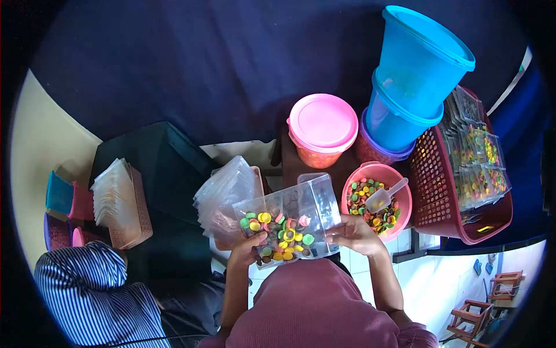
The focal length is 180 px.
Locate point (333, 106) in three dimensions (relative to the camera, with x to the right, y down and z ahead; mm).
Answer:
(156, -189, 501)

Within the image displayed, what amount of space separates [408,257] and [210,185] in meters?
1.385

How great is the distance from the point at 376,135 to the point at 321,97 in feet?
0.666

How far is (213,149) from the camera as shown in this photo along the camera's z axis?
0.965m

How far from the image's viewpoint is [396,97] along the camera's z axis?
1.025 ft

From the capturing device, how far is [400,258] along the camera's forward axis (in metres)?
0.975

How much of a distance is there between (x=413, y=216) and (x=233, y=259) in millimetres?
643

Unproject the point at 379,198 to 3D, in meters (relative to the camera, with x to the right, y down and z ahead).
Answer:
(0.295, 0.090, 0.480)

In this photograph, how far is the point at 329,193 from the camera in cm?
30.5

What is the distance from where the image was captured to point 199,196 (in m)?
0.617

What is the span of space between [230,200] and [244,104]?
0.374 metres

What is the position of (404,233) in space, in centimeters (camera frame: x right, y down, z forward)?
(93.0, 49.4, 105.6)

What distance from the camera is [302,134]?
0.488 m

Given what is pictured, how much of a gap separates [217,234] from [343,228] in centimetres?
52.8

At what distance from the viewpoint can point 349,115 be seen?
48.8 centimetres

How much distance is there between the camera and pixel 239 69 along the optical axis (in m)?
0.484

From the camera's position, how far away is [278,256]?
325mm
